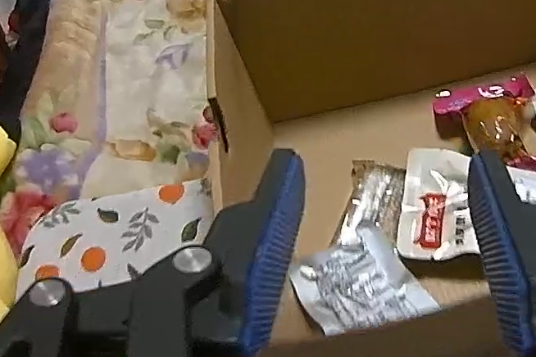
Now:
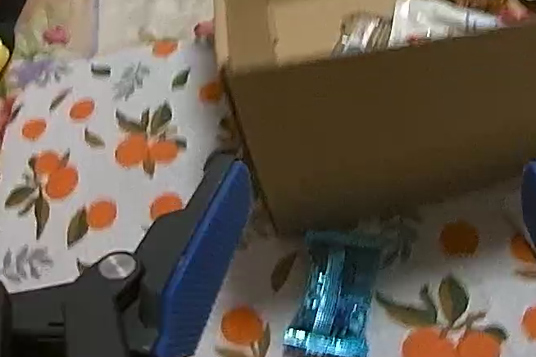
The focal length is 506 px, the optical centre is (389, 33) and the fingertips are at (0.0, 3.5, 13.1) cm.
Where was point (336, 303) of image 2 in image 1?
out of view
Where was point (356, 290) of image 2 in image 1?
out of view
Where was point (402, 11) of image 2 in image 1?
[415, 167]
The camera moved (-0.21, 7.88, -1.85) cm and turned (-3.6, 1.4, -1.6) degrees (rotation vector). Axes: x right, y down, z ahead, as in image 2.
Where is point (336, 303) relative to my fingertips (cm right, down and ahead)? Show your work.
Match in image 1: out of view, so can't triangulate
Estimated depth ≈ 19.7 cm
Right of the camera ≈ -2.3 cm
Down from the camera ≈ 11.8 cm
From the fingertips = (right, down, depth) - fingertips = (-2.3, 11.8, 19.7) - (0.0, 3.5, 13.1) = (-2.3, 8.3, 6.6) cm
Between the fingers? no
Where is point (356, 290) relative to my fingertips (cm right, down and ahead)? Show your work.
Match in image 1: out of view, so can't triangulate
Estimated depth ≈ 20.3 cm
Right of the camera ≈ -1.5 cm
Down from the camera ≈ 11.4 cm
From the fingertips = (right, down, depth) - fingertips = (-1.5, 11.4, 20.3) - (0.0, 3.5, 13.1) = (-1.5, 7.9, 7.2) cm
Between the fingers? no
